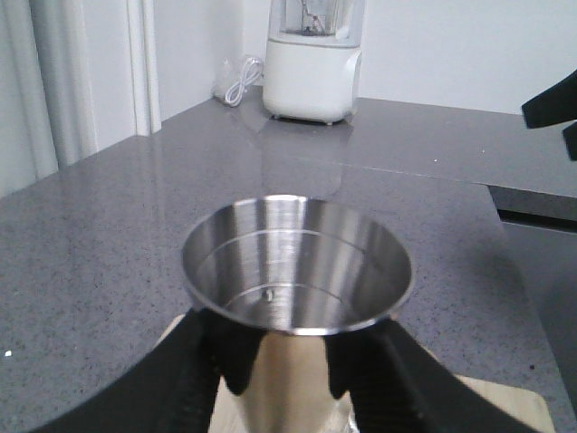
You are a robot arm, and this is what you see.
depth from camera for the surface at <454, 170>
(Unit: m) 0.778m
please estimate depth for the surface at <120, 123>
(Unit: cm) 78.1cm
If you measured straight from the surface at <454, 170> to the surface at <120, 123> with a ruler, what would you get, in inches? 23.1in
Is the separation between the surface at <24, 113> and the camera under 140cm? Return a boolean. true
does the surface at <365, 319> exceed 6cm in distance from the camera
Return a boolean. true
